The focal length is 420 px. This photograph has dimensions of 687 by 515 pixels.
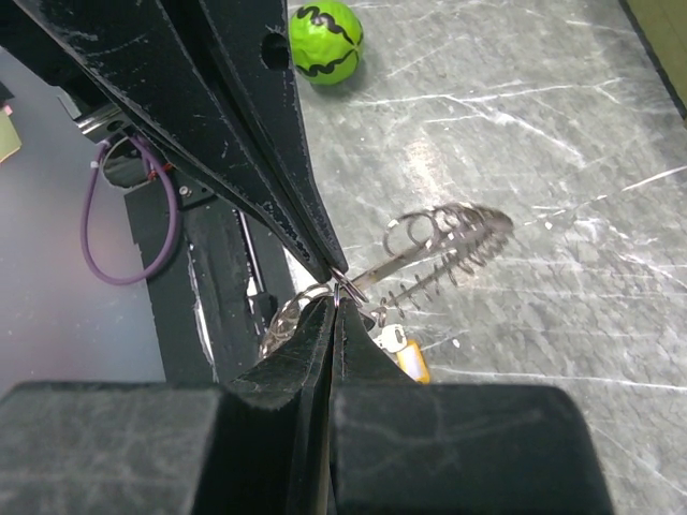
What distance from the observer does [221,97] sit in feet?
0.341

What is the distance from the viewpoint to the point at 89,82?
0.134 m

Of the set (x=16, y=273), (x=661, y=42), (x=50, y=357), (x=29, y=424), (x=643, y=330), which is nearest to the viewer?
(x=29, y=424)

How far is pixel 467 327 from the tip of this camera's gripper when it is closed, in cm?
27.3

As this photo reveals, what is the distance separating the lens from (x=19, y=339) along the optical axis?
0.478 m

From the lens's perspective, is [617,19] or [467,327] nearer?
[467,327]

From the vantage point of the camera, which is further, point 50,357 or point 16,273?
point 16,273

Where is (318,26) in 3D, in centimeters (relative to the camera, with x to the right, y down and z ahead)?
(-3.2, -22.4, 41.0)

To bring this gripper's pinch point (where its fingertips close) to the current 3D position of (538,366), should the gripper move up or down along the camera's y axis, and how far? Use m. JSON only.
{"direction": "down", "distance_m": 0.081}

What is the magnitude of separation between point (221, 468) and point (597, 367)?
1.338 feet

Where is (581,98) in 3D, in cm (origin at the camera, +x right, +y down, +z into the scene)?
(23.3, -16.0, 42.4)

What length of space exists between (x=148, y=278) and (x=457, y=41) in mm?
432

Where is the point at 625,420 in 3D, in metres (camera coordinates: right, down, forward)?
(0.231, 0.139, 0.352)

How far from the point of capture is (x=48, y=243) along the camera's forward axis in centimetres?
50.2

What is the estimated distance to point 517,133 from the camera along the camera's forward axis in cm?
42.8

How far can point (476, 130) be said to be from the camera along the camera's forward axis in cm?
43.7

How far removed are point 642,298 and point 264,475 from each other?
1.377ft

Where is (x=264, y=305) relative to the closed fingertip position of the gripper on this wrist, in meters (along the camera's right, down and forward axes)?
(-0.084, 0.033, 0.287)

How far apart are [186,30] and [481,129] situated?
392mm

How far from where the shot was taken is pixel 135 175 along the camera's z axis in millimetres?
494

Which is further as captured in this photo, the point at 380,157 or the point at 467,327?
the point at 380,157

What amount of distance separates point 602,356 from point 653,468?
92mm

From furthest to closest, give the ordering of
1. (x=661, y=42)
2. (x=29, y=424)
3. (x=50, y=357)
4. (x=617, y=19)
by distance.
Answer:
(x=50, y=357), (x=617, y=19), (x=661, y=42), (x=29, y=424)

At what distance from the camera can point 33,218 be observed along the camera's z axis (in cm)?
51.5

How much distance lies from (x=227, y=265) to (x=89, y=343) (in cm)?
17.7

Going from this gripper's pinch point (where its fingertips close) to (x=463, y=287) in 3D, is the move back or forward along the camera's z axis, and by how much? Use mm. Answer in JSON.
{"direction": "forward", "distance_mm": 253}

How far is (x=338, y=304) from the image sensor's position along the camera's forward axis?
138mm
